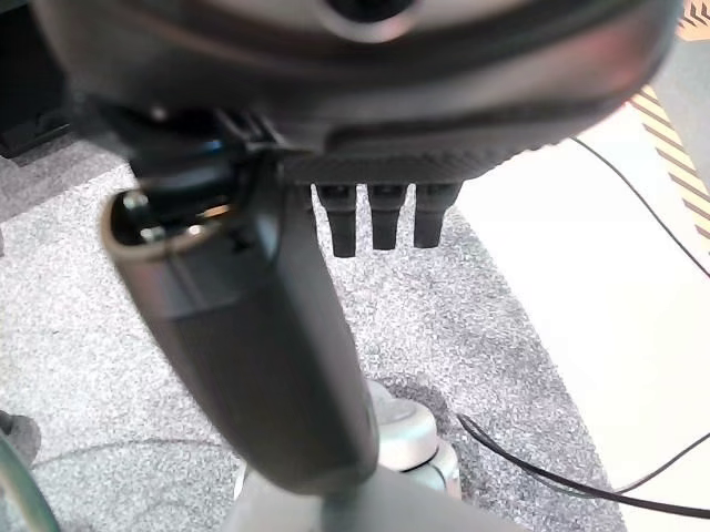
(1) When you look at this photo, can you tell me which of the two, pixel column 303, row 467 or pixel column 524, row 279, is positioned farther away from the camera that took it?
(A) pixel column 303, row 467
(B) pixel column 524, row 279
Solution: (B) pixel column 524, row 279
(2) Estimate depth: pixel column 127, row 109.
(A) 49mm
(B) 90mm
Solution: (A) 49mm
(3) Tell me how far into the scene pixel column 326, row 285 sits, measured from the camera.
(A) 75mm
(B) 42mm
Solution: (A) 75mm
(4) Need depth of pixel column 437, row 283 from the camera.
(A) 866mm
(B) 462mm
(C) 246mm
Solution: (B) 462mm
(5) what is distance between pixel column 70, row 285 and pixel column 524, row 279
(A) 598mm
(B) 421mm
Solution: (A) 598mm
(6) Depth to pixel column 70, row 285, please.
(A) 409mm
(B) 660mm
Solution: (A) 409mm
